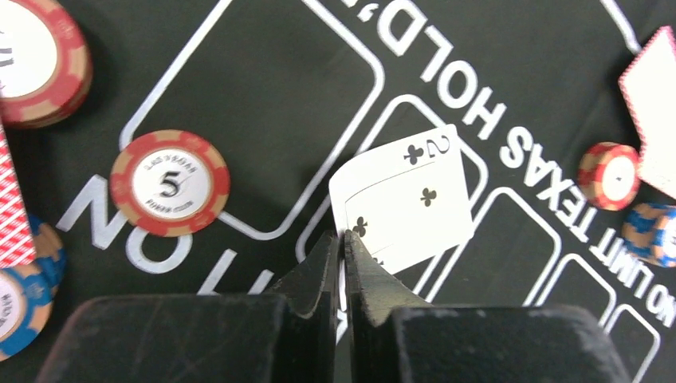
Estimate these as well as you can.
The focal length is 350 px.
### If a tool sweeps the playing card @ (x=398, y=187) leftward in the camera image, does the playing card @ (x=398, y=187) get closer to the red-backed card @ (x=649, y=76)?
no

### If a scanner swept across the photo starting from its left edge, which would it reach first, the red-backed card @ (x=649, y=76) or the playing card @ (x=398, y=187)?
the playing card

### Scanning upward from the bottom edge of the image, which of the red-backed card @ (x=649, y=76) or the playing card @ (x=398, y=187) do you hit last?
the red-backed card

